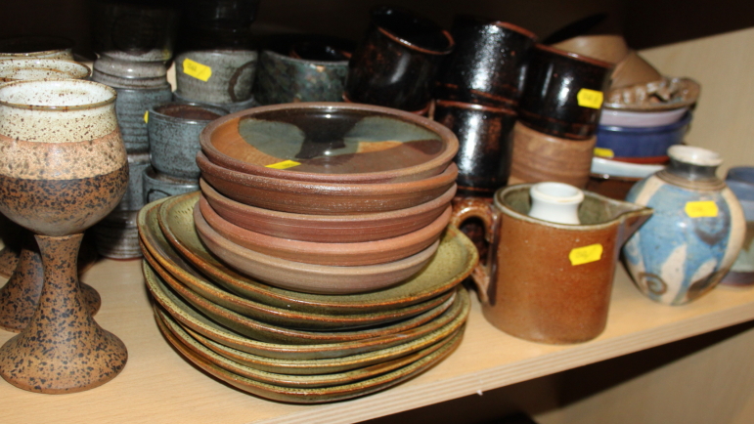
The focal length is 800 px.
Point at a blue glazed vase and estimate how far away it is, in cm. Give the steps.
Pixel: (684, 228)
Opposite edges: (670, 304), (701, 149)
Apparent span = sqrt((701 - 670)^2 + (304 - 149)^2) = 158 px
True span: about 11.4 cm
Depth = focal length * true span / apparent span = 800 * 11.4 / 158 = 57.7 cm
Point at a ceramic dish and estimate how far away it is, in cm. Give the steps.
Pixel: (287, 349)
Opposite edges: (155, 299), (463, 319)
Apparent span = sqrt((463 - 155)^2 + (319 - 299)^2) = 309 px
True span: about 16.8 cm
Depth = focal length * true span / apparent span = 800 * 16.8 / 309 = 43.5 cm
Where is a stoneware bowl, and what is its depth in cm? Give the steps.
Pixel: (330, 144)
Opposite edges: (200, 140), (457, 148)
Apparent span = sqrt((457 - 200)^2 + (148 - 140)^2) = 257 px
True span: about 16.7 cm
Depth = focal length * true span / apparent span = 800 * 16.7 / 257 = 52.0 cm
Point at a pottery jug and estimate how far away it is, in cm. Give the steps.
Pixel: (550, 264)
Opposite edges: (473, 272), (616, 258)
Apparent span = sqrt((616 - 473)^2 + (272 - 258)^2) = 144 px
True span: about 9.4 cm
Depth = focal length * true span / apparent span = 800 * 9.4 / 144 = 52.2 cm
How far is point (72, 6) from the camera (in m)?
0.60
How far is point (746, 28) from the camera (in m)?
0.69
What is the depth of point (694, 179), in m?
0.58
